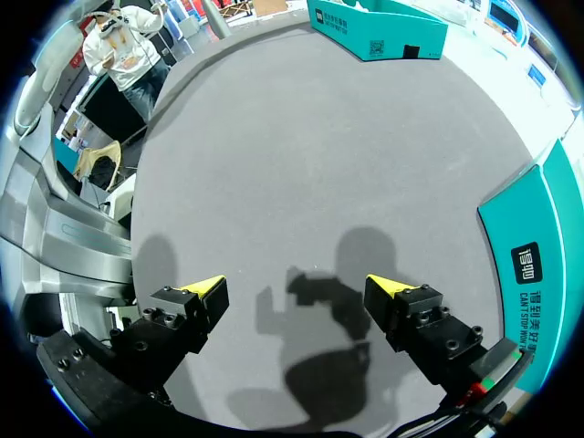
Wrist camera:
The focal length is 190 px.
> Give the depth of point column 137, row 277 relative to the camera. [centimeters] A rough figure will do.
26 centimeters
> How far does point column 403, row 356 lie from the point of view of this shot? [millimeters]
162 millimeters
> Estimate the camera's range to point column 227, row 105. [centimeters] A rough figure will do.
36 centimeters
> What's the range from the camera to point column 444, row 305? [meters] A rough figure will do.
0.17 meters
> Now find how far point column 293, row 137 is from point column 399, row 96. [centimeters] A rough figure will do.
23 centimeters
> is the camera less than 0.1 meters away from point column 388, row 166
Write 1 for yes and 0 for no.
0
